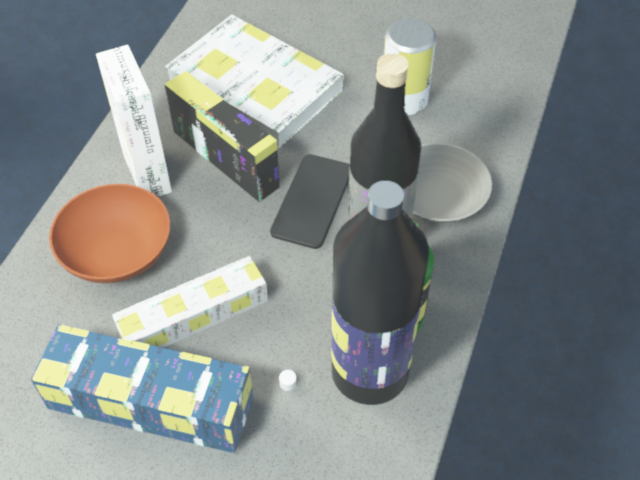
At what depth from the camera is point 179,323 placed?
3.238ft

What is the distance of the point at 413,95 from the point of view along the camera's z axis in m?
1.19

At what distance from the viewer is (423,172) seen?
3.792 ft

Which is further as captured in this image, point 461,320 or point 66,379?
point 461,320

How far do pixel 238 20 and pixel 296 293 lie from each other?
0.47 metres

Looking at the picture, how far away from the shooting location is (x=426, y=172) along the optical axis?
1157mm

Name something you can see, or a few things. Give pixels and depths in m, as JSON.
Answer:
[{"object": "can", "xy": [419, 58], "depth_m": 1.139}, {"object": "cap", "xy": [287, 380], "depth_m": 0.967}]

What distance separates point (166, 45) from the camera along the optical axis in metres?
1.31

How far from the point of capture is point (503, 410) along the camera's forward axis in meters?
1.72

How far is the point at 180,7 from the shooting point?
2.45 m

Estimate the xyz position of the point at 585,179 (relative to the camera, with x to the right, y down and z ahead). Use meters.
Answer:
(0.626, -0.143, 2.072)

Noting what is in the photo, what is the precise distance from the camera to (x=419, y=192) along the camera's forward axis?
113.9 centimetres

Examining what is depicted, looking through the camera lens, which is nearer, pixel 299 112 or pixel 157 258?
pixel 157 258

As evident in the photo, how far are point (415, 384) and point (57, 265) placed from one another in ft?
1.50

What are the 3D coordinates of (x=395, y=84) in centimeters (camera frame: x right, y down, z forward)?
(7.3, -15.1, 85.3)

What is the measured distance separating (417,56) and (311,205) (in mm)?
237

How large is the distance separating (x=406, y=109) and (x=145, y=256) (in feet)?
1.35

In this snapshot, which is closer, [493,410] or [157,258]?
[157,258]
